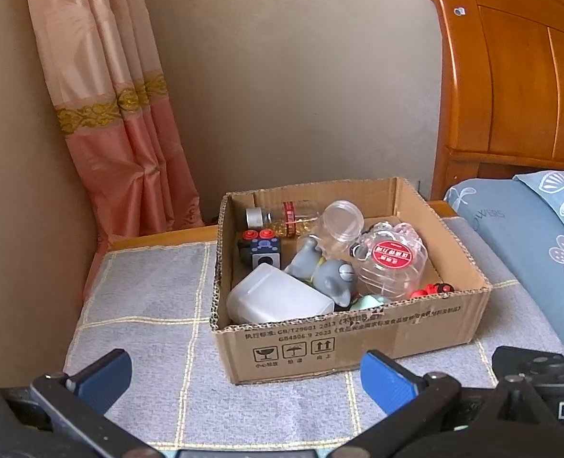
The surface at column 32, row 342 has a depth from the camera of 50 centimetres.
The distance from the camera to the surface at column 482, row 82 comes out to 73 centimetres.
Taking depth into account, the surface at column 451, row 122 and the surface at column 232, row 183 are 65 centimetres apart.
The picture puts the surface at column 502, row 306 at a depth of 36 centimetres.
